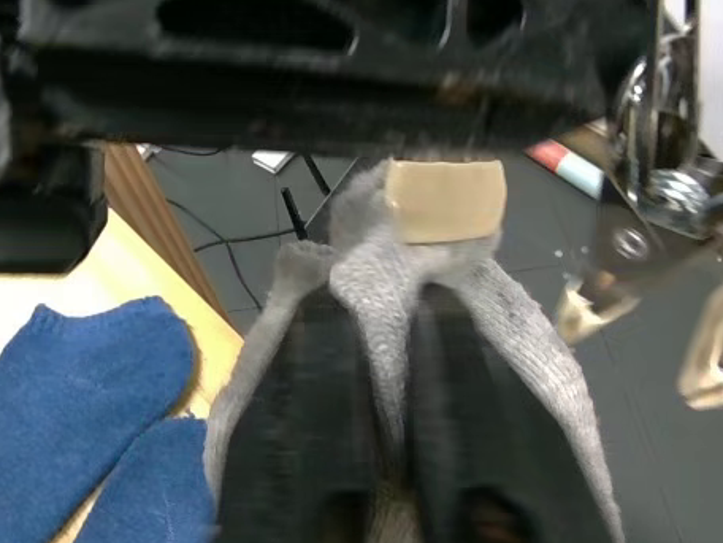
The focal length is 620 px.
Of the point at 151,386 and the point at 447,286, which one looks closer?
the point at 447,286

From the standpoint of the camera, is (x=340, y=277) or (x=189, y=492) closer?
(x=340, y=277)

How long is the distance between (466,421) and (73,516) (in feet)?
0.87

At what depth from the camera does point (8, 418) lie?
29.1 cm

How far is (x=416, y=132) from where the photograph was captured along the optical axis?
0.213 ft

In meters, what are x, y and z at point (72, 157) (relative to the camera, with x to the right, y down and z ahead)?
(-0.032, -0.013, 0.066)

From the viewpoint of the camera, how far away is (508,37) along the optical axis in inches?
2.44

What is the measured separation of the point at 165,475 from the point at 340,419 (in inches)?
9.22

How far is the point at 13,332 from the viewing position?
0.32 m

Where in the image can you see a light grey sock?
(533, 377)

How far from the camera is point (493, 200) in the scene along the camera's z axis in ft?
0.33

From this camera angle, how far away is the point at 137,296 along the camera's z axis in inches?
12.79

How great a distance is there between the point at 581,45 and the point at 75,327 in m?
0.30

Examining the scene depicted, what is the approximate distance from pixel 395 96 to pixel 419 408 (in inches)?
1.33

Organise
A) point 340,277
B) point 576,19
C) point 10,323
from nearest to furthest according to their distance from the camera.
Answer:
point 576,19
point 340,277
point 10,323

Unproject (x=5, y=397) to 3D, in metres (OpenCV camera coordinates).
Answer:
(-0.175, 0.062, 0.296)

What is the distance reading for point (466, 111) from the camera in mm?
65

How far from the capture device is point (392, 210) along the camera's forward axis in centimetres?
9.1
